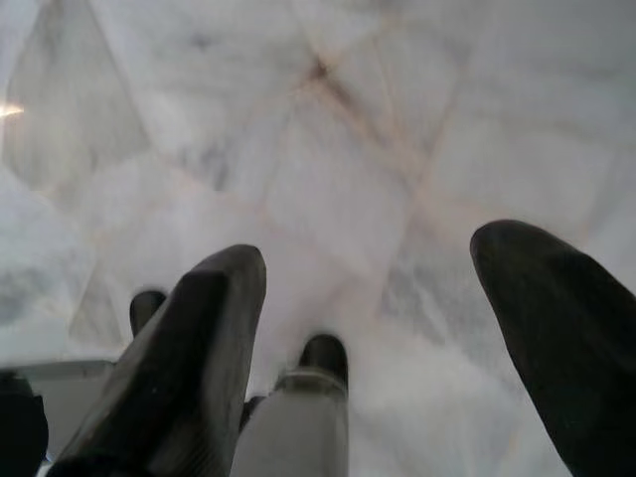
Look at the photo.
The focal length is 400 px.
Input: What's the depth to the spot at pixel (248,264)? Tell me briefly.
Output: Depth: 8.3 cm.
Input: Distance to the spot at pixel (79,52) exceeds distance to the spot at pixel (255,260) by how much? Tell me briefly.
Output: I'd say 60.1 cm.
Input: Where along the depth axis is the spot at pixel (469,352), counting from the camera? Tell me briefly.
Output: Estimated at 60.2 cm.
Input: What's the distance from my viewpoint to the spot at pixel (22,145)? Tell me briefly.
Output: 69.5 cm, roughly.
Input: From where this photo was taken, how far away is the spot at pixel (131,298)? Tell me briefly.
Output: About 65.9 cm.
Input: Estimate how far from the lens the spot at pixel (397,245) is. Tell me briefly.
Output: 62.6 cm, roughly.
